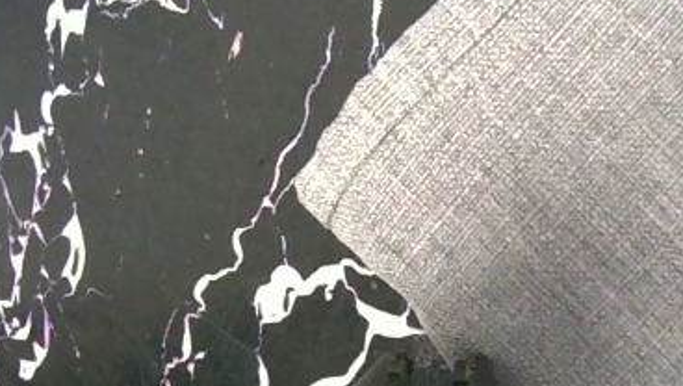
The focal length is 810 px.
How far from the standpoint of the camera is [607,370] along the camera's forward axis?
0.486 ft

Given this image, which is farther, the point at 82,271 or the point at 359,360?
the point at 82,271

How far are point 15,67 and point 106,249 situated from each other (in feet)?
0.214

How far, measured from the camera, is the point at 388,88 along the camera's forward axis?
6.99 inches

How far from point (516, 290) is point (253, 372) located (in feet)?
0.306

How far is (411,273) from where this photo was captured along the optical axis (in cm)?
17.7

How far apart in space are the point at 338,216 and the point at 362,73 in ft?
0.108

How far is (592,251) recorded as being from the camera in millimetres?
149

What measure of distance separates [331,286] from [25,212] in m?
0.132

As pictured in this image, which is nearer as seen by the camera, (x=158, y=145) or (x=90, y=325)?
(x=158, y=145)

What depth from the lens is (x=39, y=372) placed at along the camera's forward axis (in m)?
0.298

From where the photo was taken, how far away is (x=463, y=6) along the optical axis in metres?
0.164

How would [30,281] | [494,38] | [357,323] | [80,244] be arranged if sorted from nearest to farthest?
[494,38] < [357,323] < [80,244] < [30,281]

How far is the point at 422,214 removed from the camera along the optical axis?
0.573 feet

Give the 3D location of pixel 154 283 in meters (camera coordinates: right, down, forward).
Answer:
(-0.054, 0.027, 0.247)

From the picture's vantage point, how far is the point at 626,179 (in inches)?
5.67

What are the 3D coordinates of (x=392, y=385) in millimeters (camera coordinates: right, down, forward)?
(9, 33, 138)

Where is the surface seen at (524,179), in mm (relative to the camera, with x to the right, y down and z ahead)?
(37, -3, 158)

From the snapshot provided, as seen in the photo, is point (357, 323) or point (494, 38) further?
point (357, 323)

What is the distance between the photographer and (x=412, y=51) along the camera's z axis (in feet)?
0.567

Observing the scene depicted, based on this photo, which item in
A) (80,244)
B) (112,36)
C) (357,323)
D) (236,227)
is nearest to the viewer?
(357,323)

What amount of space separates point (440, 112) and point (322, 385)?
0.269ft
